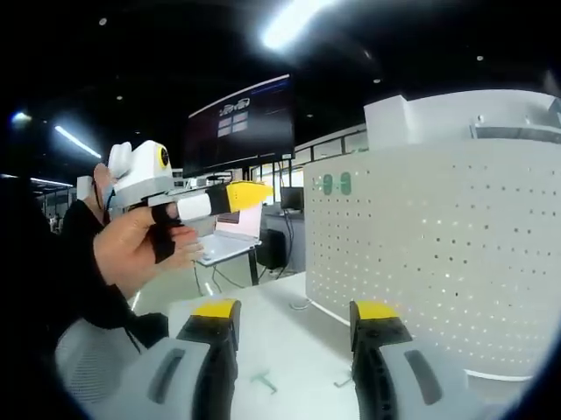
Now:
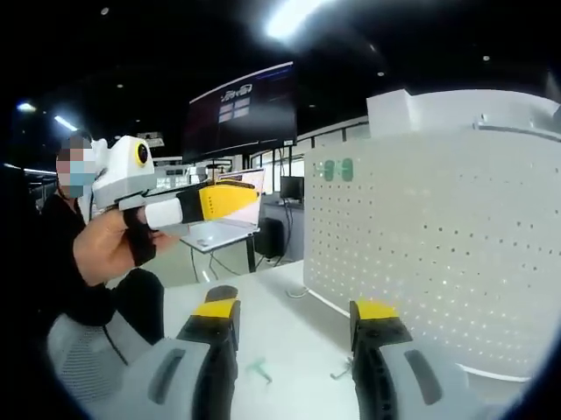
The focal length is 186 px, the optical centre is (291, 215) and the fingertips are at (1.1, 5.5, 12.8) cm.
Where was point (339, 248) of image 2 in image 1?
[340, 260]
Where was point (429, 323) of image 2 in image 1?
[430, 330]
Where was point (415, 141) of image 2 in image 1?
[414, 150]
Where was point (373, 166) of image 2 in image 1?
[372, 178]
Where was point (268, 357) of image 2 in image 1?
[272, 367]
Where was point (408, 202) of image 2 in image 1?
[407, 213]
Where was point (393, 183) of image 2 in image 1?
[391, 195]
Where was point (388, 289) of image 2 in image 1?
[389, 299]
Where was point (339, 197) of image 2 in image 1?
[338, 210]
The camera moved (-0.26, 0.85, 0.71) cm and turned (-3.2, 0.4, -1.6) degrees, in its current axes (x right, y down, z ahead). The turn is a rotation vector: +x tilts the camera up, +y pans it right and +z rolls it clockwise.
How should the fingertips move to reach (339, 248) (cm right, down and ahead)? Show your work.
Match in image 1: (340, 260)
Lens distortion: small
Corrected for the turn = (340, 260) rotated by (3.2, -0.4, 1.6) degrees = (337, 250)
Parallax in x = 337 - 339 = -2 px, too small to triangulate
Depth: about 37.5 cm
Right of the camera: about 10.0 cm
Down from the camera: about 7.1 cm
From the fingertips = (right, down, depth) - fingertips = (10.0, 7.1, 37.5) - (1.1, 5.5, 12.8) = (8.9, 1.6, 24.7) cm
If I closed now, would that point be between the fingertips? no
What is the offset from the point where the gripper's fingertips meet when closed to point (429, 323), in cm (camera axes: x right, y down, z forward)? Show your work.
Match in image 1: (430, 330)
Lens distortion: too large to triangulate
Depth: about 20.2 cm
Right of the camera: about 22.8 cm
Down from the camera: about 17.9 cm
From the fingertips = (right, down, depth) - fingertips = (22.8, 17.9, 20.2) - (1.1, 5.5, 12.8) = (21.7, 12.4, 7.4) cm
If I closed now, would that point be between the fingertips? no
